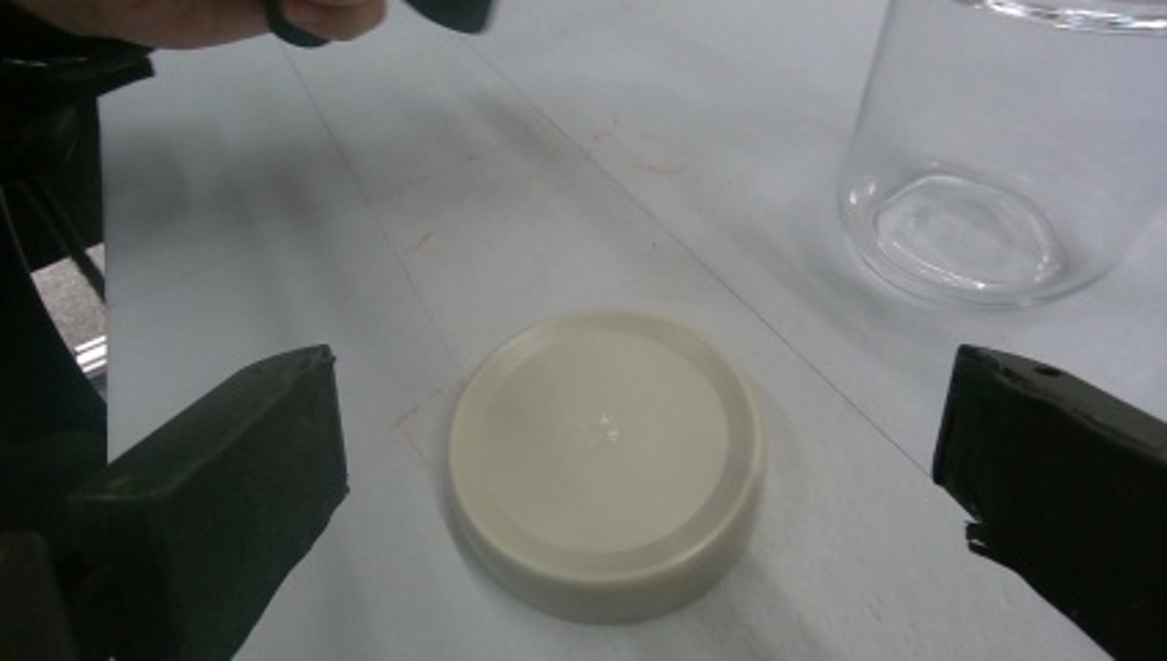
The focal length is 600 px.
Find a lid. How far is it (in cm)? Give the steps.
Location: (606, 461)
Opposite edges: (444, 466), (763, 466)
Span in pixels = 763 - 444 = 319 px
Actual span ~ 7.8 cm
Depth = focal length * actual span / span in pixels = 600 * 7.8 / 319 = 14.7 cm
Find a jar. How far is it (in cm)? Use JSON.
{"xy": [992, 177], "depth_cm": 21.6}
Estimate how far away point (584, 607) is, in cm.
13.6
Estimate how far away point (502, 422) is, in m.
0.156
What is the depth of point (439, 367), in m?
0.195
